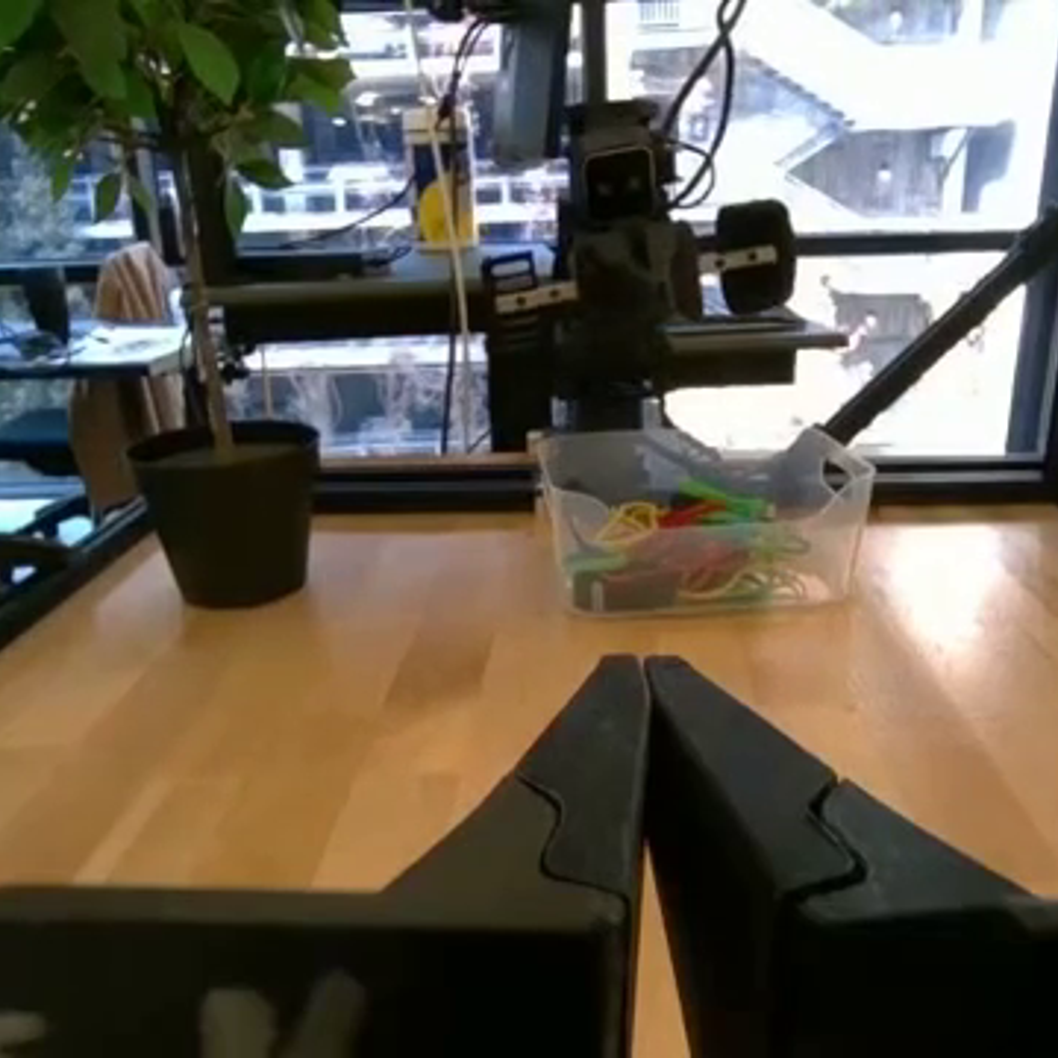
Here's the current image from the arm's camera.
Can you estimate how wide the plant pot actually is in m?
about 0.096 m
